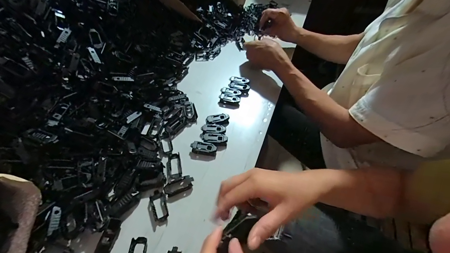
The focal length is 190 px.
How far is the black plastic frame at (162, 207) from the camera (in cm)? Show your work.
Endpoints: (156, 190), (161, 222)
Actual size: about 5.3 cm
Size in the image = sqrt((161 - 156)^2 + (222 - 190)^2) = 32 px
Distance = focal length * actual size / size in the image = 190 * 5.3 / 32 = 31.5 cm
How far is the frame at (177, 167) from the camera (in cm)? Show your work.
Endpoints: (172, 153), (174, 180)
Actual size: about 4.9 cm
Size in the image = sqrt((174 - 172)^2 + (180 - 153)^2) = 27 px
Distance = focal length * actual size / size in the image = 190 * 4.9 / 27 = 34.5 cm
